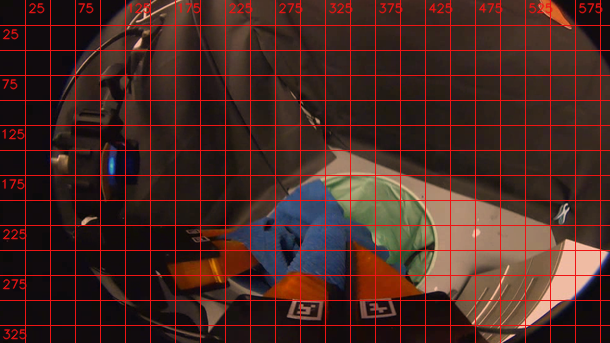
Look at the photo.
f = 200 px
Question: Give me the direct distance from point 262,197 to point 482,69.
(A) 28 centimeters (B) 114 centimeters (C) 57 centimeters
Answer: (B)

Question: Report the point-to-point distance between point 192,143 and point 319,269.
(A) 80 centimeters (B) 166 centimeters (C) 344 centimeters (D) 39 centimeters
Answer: (A)

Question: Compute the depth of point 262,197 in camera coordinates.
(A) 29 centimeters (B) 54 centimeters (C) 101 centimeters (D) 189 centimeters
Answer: (C)

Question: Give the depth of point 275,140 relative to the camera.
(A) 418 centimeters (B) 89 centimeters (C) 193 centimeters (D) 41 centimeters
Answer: (B)

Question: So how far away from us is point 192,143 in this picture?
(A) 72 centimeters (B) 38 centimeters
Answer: (A)

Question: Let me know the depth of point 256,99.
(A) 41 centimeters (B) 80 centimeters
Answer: (B)

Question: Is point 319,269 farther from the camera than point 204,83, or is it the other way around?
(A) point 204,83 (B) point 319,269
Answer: (A)

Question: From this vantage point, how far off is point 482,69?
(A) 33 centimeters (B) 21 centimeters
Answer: (A)

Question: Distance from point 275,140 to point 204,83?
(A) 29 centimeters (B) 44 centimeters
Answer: (B)

